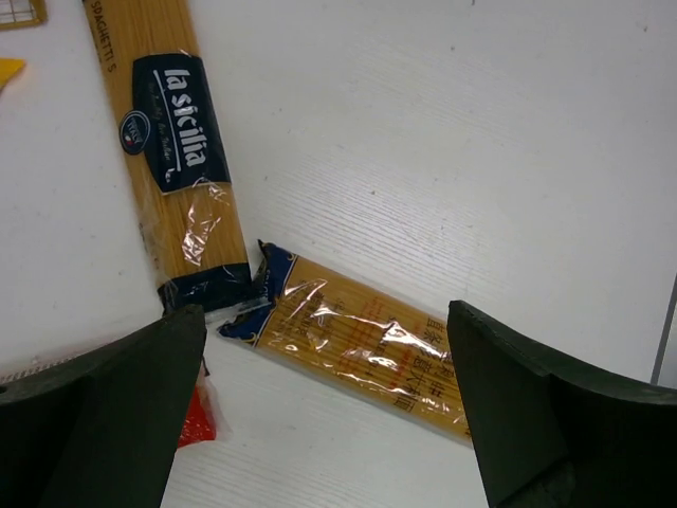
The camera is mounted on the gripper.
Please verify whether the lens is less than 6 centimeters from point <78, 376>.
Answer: no
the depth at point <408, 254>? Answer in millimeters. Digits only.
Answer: 337
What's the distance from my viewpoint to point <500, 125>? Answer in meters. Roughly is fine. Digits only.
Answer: 0.36
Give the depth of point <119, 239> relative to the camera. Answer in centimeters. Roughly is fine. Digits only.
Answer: 31
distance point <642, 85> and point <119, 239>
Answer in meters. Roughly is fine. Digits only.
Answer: 0.48
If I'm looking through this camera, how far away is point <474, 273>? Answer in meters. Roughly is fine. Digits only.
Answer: 0.34
